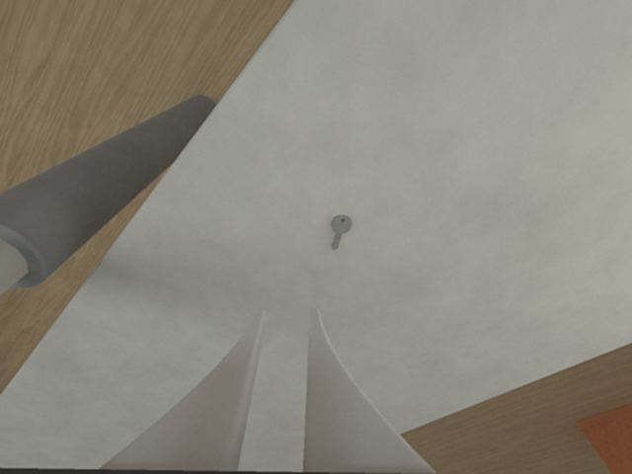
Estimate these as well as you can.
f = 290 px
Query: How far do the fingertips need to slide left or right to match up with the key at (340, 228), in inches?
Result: 1.2 inches right
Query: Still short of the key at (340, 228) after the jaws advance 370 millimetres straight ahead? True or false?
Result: false
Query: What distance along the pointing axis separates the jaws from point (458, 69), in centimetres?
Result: 18.9 centimetres
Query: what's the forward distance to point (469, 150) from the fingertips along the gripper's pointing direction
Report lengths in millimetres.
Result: 191 millimetres
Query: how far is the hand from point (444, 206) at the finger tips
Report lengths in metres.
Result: 0.241 metres
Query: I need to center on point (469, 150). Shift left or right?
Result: right
